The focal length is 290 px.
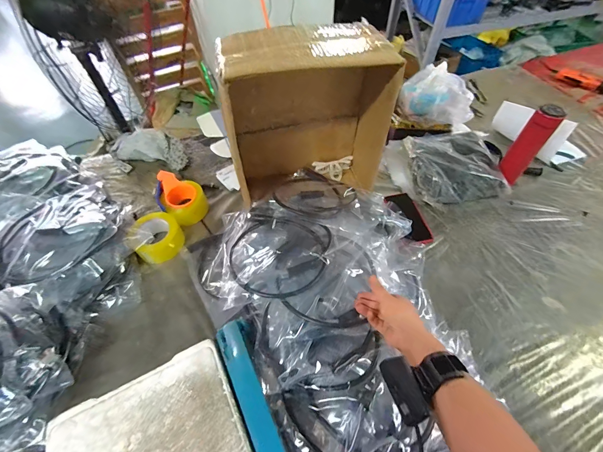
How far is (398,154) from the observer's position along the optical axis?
92.8 centimetres

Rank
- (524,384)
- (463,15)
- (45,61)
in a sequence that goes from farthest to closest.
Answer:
(463,15) > (45,61) > (524,384)

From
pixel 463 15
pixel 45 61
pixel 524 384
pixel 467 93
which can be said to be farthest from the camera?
pixel 463 15

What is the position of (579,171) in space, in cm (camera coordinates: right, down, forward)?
(87.9, -17.4, 92.8)

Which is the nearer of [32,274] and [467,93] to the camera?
[32,274]

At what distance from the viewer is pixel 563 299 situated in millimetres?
673

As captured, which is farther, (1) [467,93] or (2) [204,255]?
(1) [467,93]

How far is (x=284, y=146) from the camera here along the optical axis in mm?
819

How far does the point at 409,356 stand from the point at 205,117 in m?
0.928

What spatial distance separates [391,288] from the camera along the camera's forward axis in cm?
60.4

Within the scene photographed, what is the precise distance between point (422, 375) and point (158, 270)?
2.058 feet

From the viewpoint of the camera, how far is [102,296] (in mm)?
680

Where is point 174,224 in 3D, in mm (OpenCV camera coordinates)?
(-323, -4, 743)

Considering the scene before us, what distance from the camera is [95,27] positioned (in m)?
1.007

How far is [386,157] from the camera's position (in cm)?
95.4

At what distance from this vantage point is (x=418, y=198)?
83.6cm

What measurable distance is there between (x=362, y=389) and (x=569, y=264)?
2.146ft

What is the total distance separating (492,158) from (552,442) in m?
0.713

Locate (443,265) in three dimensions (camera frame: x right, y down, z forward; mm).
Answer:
(354, 100, 732)

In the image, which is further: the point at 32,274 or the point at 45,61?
the point at 45,61

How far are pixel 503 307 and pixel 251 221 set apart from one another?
2.014 feet

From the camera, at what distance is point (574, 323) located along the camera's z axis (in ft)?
2.102

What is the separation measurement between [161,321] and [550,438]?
30.51 inches
